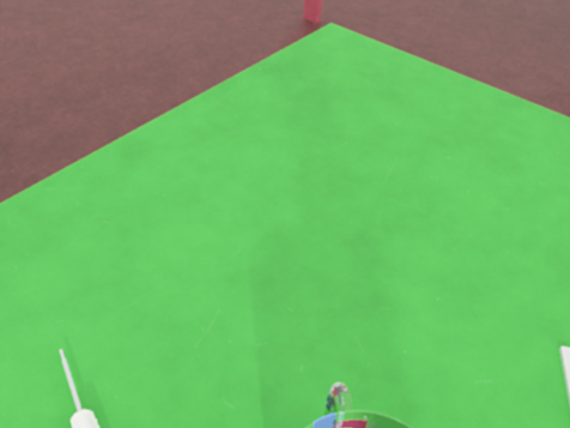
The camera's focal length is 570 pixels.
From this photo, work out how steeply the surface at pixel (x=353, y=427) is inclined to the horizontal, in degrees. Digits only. 89
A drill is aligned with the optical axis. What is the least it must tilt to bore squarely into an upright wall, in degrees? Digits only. 43
